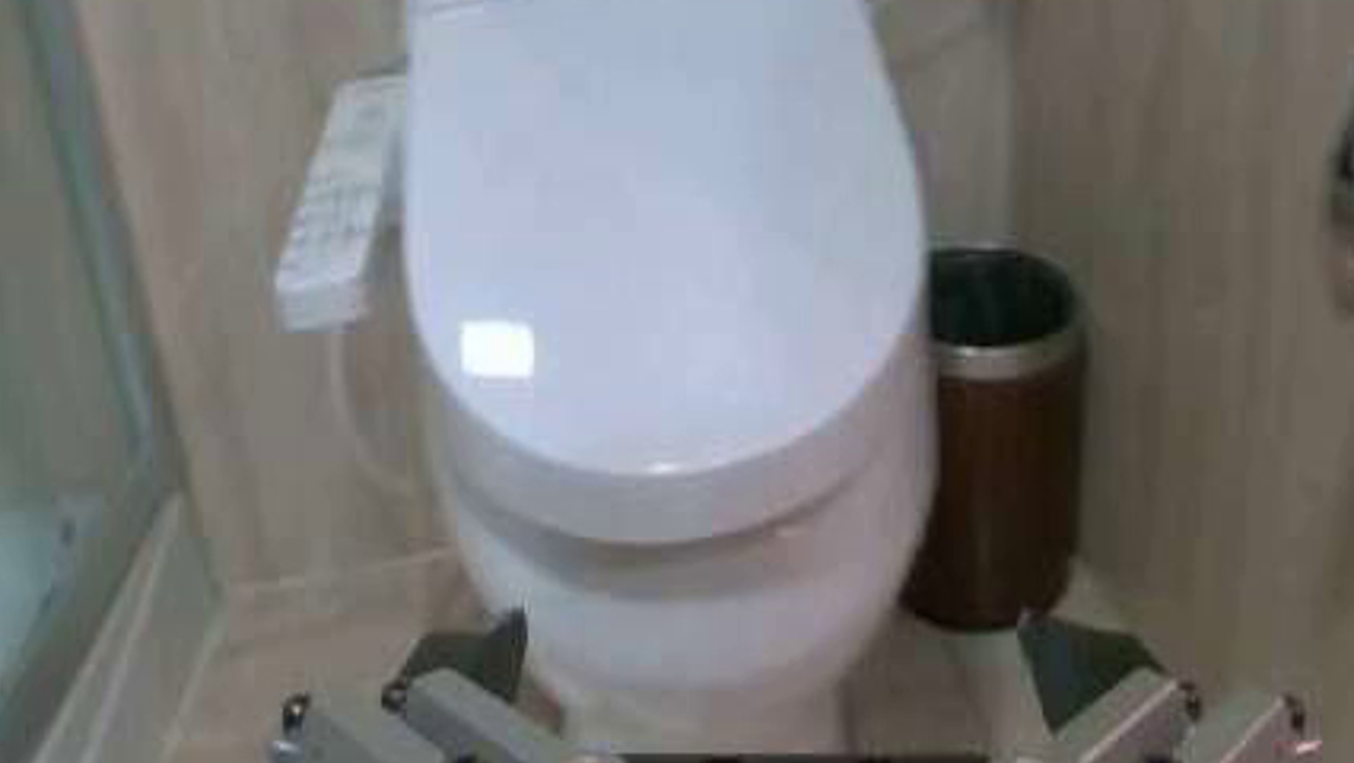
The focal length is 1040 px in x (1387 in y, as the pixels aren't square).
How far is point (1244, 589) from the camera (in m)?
0.961
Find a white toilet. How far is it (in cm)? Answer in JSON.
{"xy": [665, 217], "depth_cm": 73.2}
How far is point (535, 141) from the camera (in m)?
0.797
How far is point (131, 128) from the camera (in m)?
1.179
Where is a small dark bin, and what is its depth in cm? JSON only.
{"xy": [1005, 306], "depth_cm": 126.7}
